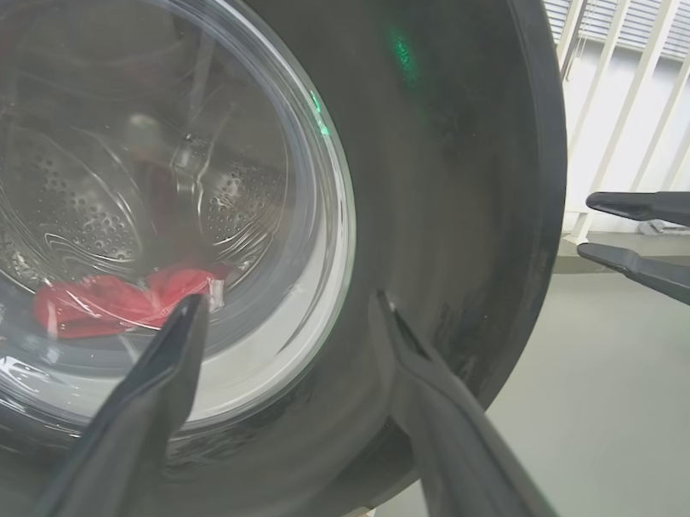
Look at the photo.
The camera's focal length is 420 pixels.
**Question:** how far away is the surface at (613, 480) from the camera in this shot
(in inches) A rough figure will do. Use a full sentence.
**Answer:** The camera sees the surface at (613, 480) at a depth of 29in.

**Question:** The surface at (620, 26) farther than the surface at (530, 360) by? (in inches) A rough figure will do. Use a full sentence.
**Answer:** Taking the surface at (530, 360) as the reference, the surface at (620, 26) is farther away by 13in.

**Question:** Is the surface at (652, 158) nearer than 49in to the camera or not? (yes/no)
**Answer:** No.

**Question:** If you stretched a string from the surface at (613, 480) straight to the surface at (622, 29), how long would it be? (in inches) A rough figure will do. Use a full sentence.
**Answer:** The vector from the surface at (613, 480) to the surface at (622, 29) has a length of 52in.

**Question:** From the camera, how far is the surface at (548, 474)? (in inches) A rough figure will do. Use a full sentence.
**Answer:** The range from the camera to the surface at (548, 474) is 29in.

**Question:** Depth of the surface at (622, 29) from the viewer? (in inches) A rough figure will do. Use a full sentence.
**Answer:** Judging by eye, the surface at (622, 29) is 53in from the camera.

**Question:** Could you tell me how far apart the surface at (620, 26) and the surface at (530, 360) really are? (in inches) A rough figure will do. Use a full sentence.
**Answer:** The actual distance between the surface at (620, 26) and the surface at (530, 360) is close to 44in.

